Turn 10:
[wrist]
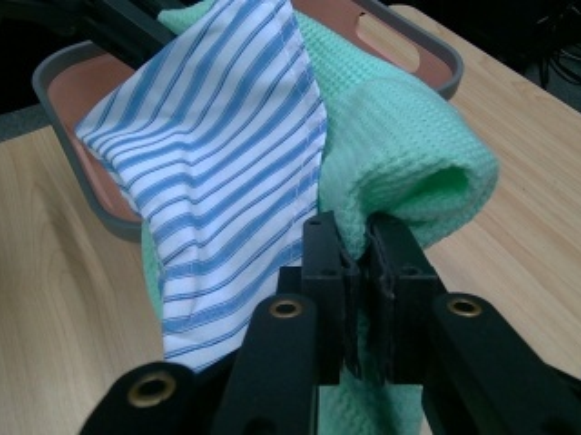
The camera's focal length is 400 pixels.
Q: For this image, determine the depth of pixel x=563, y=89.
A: 57.7 inches
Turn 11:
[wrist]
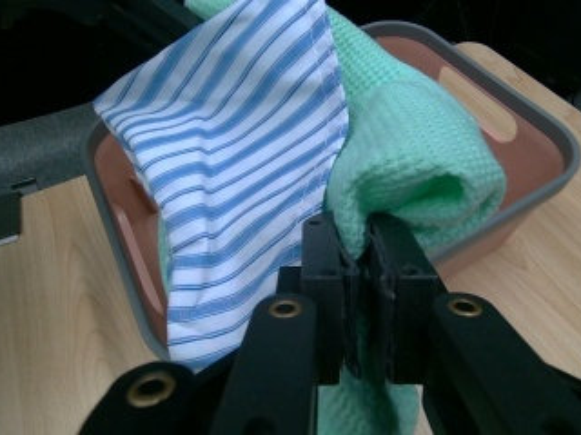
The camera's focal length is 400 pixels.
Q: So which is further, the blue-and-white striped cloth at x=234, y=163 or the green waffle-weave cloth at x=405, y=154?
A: The blue-and-white striped cloth
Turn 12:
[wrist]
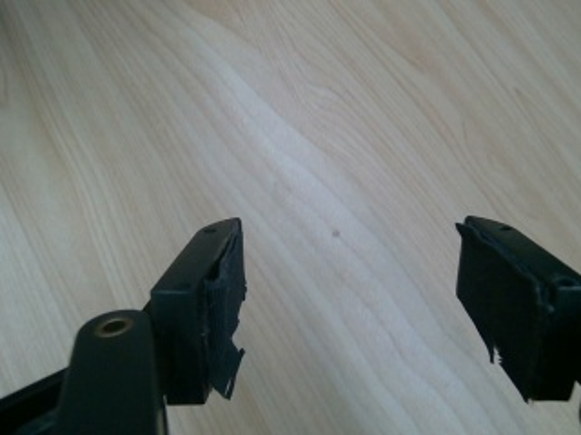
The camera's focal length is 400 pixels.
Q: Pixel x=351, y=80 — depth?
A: 9.7 inches
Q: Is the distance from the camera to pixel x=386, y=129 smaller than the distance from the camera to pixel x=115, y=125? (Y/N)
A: N
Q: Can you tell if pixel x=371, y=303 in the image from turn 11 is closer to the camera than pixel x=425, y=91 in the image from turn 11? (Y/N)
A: Y
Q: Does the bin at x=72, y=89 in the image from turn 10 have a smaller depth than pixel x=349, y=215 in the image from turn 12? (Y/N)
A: N
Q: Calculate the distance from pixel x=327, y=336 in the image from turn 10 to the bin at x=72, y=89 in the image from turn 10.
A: 12.4 inches
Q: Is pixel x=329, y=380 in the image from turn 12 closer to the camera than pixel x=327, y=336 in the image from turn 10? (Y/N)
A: N
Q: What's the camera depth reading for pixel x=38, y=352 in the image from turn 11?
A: 10.5 inches
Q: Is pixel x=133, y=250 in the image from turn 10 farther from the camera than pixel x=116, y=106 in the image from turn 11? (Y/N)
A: Y
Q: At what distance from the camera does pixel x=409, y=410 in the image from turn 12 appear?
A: 7.0 inches
